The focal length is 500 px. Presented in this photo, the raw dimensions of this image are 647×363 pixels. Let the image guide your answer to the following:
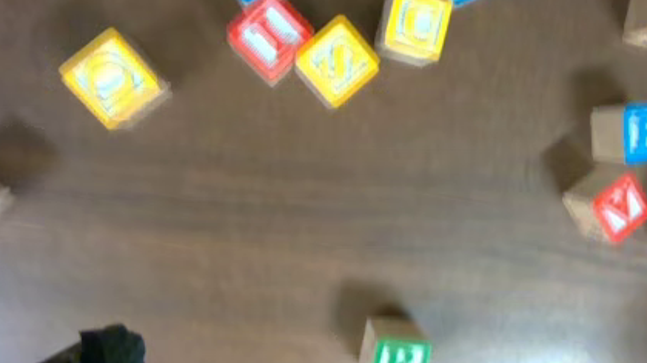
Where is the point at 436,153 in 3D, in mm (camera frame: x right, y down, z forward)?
(66, -17, 286)

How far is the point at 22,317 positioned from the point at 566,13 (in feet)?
1.129

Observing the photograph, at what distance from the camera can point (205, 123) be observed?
27.4 centimetres

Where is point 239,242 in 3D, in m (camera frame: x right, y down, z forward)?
(-0.045, 0.033, 0.282)

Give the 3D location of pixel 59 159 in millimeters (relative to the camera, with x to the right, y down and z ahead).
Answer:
(-132, -11, 270)

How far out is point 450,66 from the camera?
0.281 metres

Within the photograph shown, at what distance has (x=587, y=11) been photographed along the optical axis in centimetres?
28.4

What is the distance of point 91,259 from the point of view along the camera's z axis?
0.909 ft

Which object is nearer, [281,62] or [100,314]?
[281,62]

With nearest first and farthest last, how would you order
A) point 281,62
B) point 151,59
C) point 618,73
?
point 281,62 < point 151,59 < point 618,73

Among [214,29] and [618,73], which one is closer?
[214,29]

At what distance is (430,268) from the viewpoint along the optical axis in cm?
29.3

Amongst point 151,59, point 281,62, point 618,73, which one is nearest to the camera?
point 281,62

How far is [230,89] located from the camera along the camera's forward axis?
10.75 inches

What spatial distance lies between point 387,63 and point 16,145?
193mm

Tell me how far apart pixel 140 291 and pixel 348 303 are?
11.2 centimetres

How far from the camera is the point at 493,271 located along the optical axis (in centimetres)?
29.7

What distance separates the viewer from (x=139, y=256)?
27.9cm

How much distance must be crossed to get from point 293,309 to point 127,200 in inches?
4.19

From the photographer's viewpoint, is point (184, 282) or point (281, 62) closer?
point (281, 62)

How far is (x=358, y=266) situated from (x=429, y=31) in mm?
136

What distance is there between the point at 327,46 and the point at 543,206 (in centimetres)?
16.4

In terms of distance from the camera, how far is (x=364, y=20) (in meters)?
0.274
